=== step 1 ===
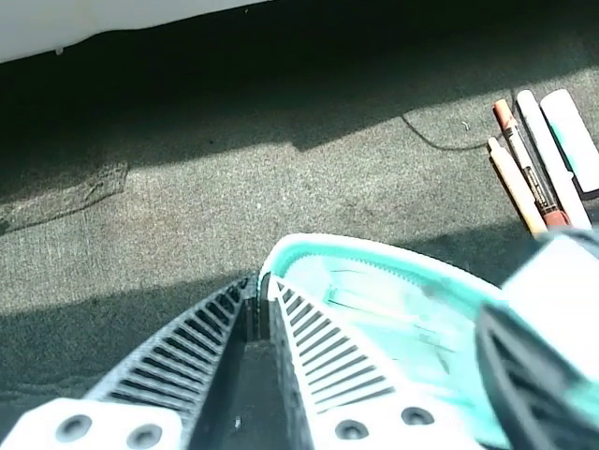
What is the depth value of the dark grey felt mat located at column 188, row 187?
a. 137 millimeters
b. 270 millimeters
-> b. 270 millimeters
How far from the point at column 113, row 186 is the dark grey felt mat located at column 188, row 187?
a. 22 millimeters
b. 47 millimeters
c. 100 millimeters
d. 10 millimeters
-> b. 47 millimeters
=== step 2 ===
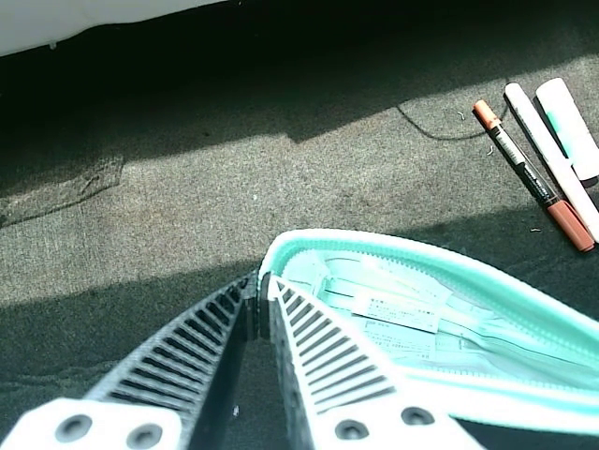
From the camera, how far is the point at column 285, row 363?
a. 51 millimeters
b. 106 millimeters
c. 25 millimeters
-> b. 106 millimeters
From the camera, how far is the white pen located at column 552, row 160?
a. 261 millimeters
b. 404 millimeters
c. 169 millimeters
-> a. 261 millimeters
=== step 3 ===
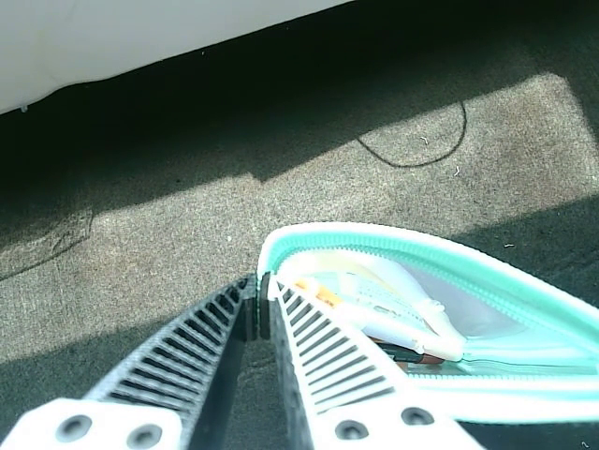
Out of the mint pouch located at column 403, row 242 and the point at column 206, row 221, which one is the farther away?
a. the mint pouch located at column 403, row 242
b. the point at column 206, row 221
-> b. the point at column 206, row 221
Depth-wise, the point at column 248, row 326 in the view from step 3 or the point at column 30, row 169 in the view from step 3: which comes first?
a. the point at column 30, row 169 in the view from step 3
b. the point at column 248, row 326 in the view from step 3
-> b. the point at column 248, row 326 in the view from step 3
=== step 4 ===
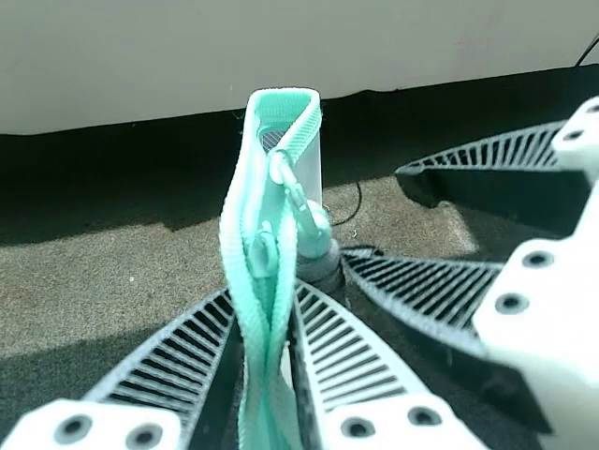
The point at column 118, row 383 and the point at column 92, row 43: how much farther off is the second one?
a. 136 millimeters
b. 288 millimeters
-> b. 288 millimeters
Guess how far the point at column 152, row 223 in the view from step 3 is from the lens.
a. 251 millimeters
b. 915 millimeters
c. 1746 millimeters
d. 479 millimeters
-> a. 251 millimeters
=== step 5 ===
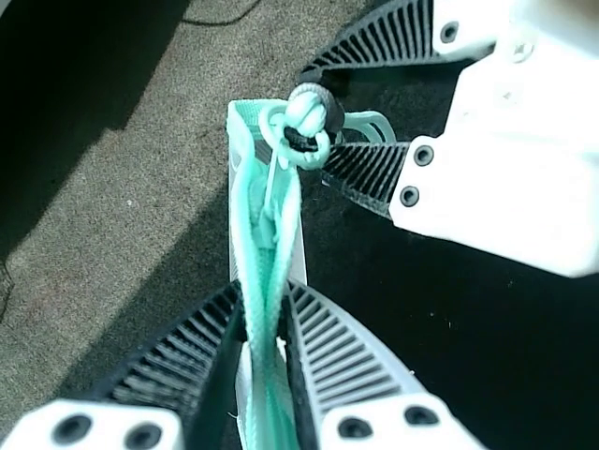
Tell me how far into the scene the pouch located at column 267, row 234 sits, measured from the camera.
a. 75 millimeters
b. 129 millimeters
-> b. 129 millimeters
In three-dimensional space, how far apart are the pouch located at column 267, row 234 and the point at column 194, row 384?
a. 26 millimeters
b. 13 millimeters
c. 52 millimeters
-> c. 52 millimeters
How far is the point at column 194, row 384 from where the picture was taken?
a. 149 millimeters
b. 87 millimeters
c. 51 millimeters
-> b. 87 millimeters
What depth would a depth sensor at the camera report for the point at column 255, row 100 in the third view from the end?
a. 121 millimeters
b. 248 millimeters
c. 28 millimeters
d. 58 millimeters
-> b. 248 millimeters
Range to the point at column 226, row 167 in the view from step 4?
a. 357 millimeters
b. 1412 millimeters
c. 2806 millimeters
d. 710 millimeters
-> a. 357 millimeters
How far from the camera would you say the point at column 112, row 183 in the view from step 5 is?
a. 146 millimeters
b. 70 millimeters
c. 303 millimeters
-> c. 303 millimeters
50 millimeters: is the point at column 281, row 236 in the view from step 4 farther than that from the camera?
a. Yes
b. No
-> a. Yes
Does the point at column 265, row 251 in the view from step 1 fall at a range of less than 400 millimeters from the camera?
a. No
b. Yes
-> b. Yes
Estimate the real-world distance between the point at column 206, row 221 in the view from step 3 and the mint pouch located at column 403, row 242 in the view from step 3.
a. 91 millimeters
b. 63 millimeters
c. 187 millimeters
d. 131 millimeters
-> d. 131 millimeters
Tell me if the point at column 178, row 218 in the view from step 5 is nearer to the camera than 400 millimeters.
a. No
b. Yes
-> b. Yes
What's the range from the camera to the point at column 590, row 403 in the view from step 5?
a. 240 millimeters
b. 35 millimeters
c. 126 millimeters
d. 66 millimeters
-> a. 240 millimeters
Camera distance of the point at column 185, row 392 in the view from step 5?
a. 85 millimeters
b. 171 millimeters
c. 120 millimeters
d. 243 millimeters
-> a. 85 millimeters
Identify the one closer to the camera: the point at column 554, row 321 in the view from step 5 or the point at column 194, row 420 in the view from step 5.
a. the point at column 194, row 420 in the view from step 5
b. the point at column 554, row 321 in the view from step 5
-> a. the point at column 194, row 420 in the view from step 5
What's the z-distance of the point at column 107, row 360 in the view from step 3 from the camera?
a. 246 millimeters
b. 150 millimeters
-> a. 246 millimeters
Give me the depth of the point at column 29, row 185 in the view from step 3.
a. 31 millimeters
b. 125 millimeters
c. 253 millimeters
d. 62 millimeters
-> c. 253 millimeters
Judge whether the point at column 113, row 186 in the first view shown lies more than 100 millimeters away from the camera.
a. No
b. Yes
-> b. Yes
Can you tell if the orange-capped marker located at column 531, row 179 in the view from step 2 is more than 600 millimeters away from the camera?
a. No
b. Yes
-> a. No
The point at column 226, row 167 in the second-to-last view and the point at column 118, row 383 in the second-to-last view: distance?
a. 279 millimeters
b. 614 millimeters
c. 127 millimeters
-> a. 279 millimeters
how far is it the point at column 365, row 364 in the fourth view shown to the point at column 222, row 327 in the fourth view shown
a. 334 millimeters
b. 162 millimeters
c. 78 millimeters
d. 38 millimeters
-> d. 38 millimeters
